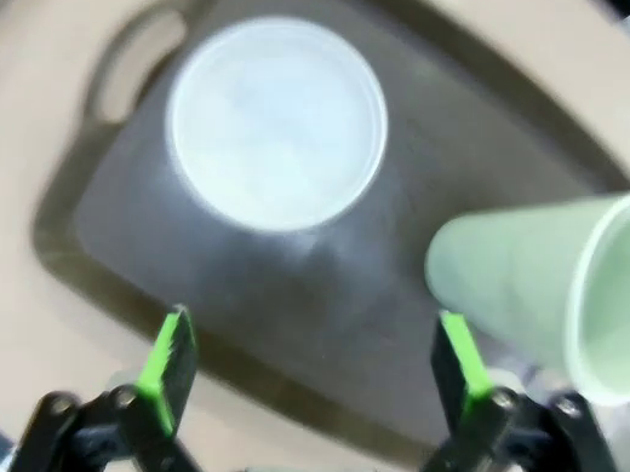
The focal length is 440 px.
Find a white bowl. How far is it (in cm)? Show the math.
Location: (276, 122)
Edge pixels: (200, 47), (354, 200)
Size in pixels = √((354 − 200)² + (200 − 47)²) = 217 px
Real size ≈ 11.7 cm
Depth = focal length × real size ÷ size in pixels = 440 × 11.7 ÷ 217 = 23.7 cm
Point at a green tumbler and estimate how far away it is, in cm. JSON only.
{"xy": [557, 282], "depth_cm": 14.2}
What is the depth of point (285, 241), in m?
0.28
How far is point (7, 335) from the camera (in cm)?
25.9
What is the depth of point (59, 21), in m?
0.26
